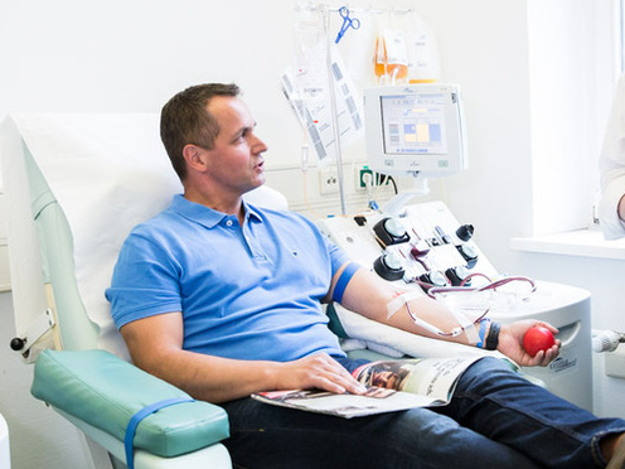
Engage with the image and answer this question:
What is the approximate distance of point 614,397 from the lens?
259 cm

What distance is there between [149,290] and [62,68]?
0.89 m

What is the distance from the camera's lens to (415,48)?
2829mm

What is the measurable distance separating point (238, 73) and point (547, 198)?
3.47 ft

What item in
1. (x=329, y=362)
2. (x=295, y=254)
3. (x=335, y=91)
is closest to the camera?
(x=329, y=362)

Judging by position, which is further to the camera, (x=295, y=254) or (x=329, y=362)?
(x=295, y=254)

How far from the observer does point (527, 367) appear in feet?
6.65

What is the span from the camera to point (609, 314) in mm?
2619

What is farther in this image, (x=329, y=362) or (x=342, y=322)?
(x=342, y=322)

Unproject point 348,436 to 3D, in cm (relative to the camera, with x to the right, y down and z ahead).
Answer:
(6, 35, 155)

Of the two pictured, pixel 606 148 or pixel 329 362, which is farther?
pixel 606 148

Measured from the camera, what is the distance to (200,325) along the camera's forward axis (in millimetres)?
1830

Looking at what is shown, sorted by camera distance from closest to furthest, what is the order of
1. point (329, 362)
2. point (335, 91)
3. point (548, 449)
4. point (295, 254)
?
point (548, 449), point (329, 362), point (295, 254), point (335, 91)

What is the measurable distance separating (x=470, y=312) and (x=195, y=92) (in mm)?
836

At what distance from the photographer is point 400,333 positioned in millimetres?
2013

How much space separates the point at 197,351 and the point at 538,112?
4.85 ft

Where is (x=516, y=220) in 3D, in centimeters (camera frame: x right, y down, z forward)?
(65, -5, 285)

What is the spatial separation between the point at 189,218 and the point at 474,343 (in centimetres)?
68

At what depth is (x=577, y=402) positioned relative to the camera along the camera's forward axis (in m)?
2.21

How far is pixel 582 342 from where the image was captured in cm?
222

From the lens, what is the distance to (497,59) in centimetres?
284

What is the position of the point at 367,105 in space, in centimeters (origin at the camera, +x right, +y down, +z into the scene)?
(15, -36, 248)

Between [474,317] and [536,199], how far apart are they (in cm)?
82
